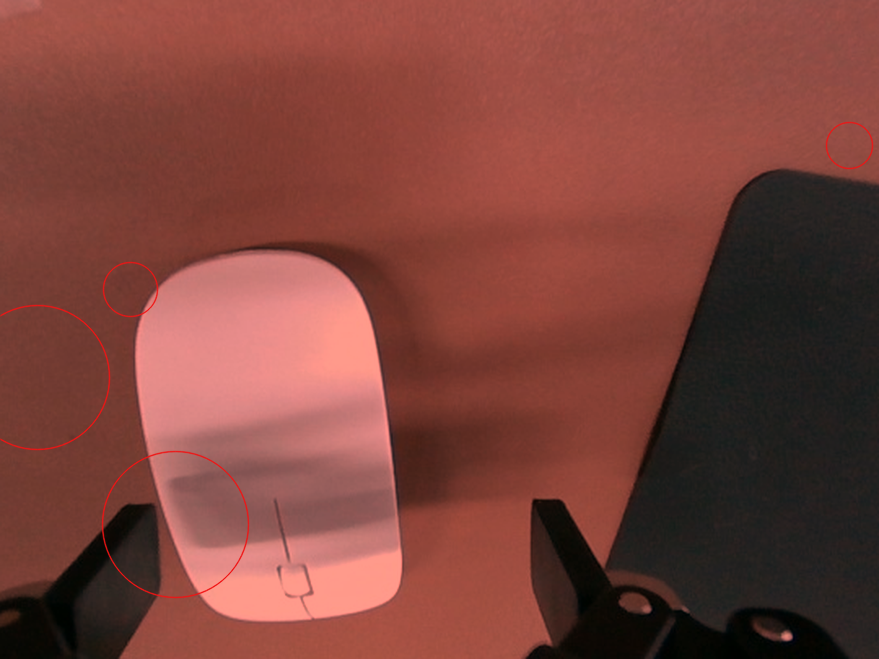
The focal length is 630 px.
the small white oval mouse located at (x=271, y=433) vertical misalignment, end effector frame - 25 millimetres up
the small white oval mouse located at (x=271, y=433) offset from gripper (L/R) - 18 millimetres left
